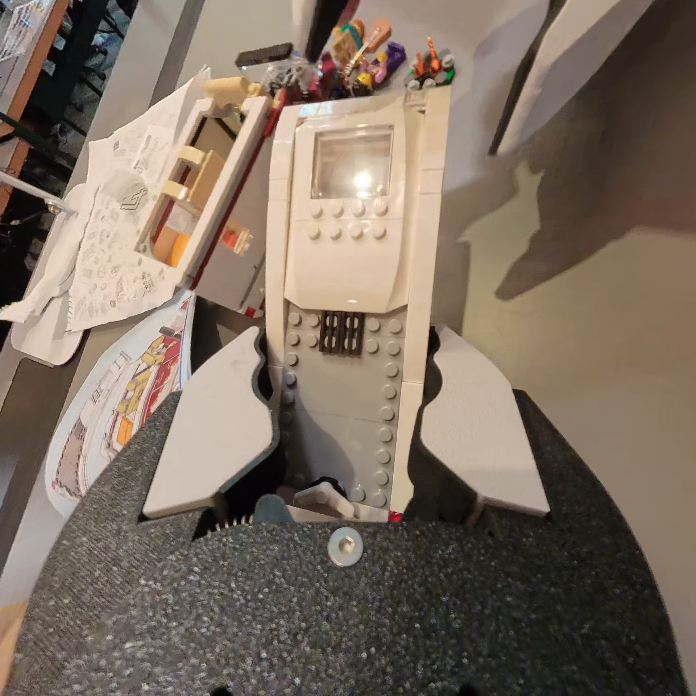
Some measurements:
Camera-to-spot at <16, 54> range?
1: 715 mm
2: 1156 mm
3: 1868 mm
4: 3019 mm

2

Who's closer to the camera, the spot at <298, 492> or the spot at <538, 105>?
1: the spot at <298, 492>
2: the spot at <538, 105>

2

Between the spot at <157, 411> and the spot at <298, 492>, what's the distance?
1: 153 mm
2: 97 mm
3: 61 mm
4: 242 mm

3

Which one is closer to the lens, the spot at <136, 288> or the spot at <482, 110>, in this image?
1: the spot at <482, 110>
2: the spot at <136, 288>

1

does the spot at <157, 411> sit further than 40 mm away from the lens
1: Yes
2: No

1

